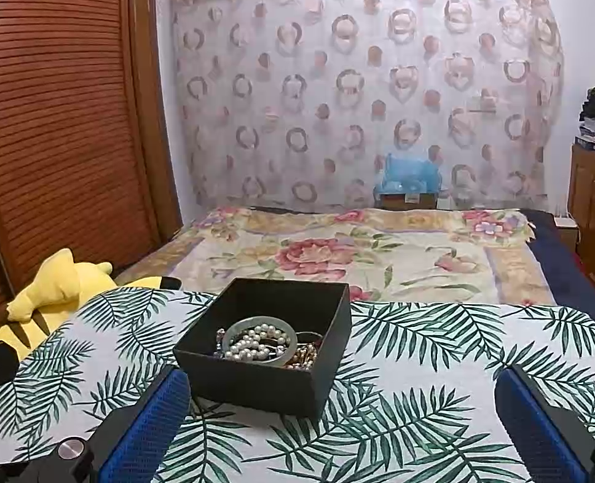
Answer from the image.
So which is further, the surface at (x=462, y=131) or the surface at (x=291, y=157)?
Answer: The surface at (x=291, y=157)
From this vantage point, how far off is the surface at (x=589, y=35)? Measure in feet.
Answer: 4.6 ft
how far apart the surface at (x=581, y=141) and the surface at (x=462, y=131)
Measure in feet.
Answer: 2.4 ft
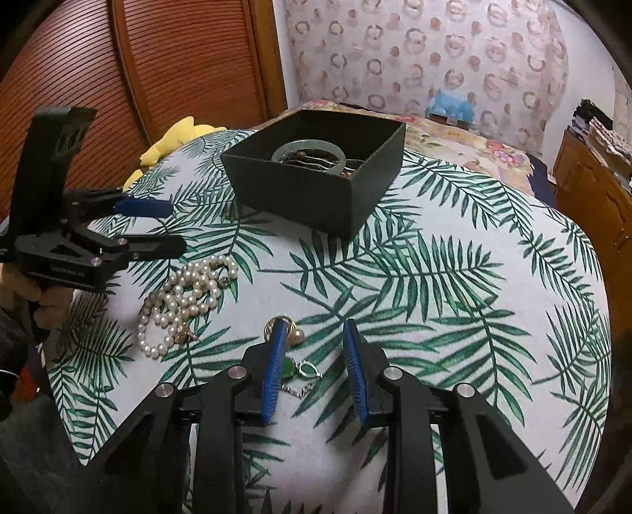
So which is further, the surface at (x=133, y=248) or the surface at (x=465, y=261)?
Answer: The surface at (x=465, y=261)
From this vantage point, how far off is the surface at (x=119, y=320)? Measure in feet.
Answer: 0.5 ft
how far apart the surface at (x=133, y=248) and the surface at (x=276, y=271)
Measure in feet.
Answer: 0.3 ft
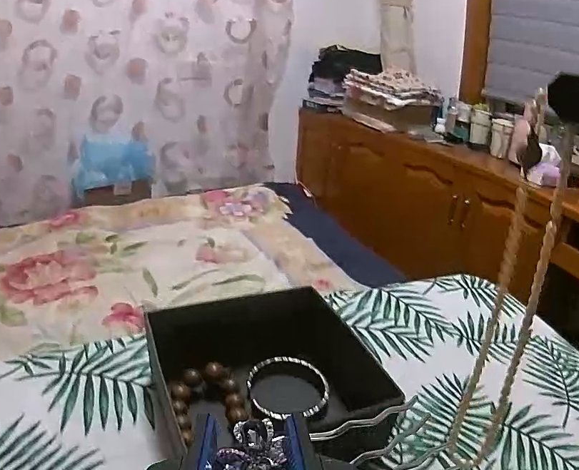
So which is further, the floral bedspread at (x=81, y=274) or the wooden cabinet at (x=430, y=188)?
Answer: The wooden cabinet
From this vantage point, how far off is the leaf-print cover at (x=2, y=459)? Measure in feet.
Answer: 0.7 ft
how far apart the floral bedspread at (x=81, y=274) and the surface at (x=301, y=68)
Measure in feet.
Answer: 5.5 ft
